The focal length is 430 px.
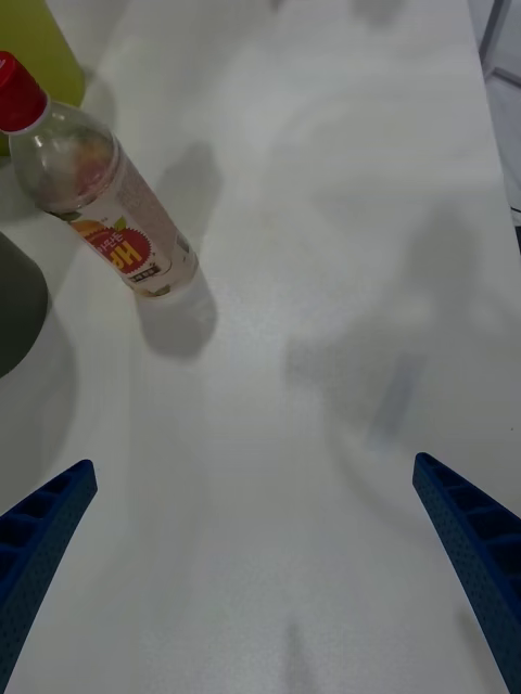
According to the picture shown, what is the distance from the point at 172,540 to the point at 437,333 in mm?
263

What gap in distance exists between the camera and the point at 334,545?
0.30 m

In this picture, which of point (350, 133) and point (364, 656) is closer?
point (364, 656)

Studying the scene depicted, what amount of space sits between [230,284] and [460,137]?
245 mm

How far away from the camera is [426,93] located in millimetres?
400

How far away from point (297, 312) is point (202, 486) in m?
0.16

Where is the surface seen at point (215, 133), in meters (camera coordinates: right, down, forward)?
(-0.045, -0.223, 0.438)

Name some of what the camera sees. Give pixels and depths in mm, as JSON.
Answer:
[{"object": "bottle", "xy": [100, 193], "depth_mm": 262}, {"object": "gray bin", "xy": [16, 309], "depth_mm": 379}]

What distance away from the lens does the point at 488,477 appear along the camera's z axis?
0.30m

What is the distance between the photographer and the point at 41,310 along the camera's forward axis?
409mm

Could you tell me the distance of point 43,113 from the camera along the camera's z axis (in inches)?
8.95

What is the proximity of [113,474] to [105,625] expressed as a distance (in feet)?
0.36

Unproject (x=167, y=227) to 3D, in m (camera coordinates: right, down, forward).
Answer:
(-0.073, -0.097, 0.338)

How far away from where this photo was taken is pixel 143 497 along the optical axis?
343 millimetres

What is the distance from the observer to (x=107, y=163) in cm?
25.8

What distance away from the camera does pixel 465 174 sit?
0.37 meters

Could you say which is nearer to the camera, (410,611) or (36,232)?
(410,611)

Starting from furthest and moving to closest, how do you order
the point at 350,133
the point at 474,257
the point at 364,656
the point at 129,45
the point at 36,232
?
the point at 129,45 → the point at 36,232 → the point at 350,133 → the point at 474,257 → the point at 364,656
